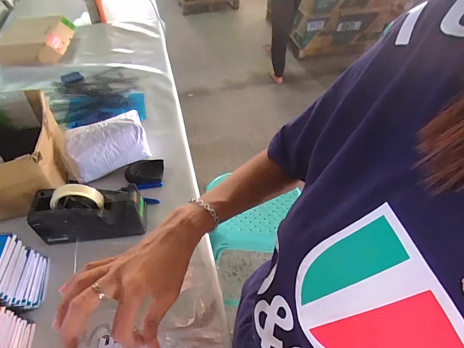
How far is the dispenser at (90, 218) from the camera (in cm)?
55.6
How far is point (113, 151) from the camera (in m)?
0.630
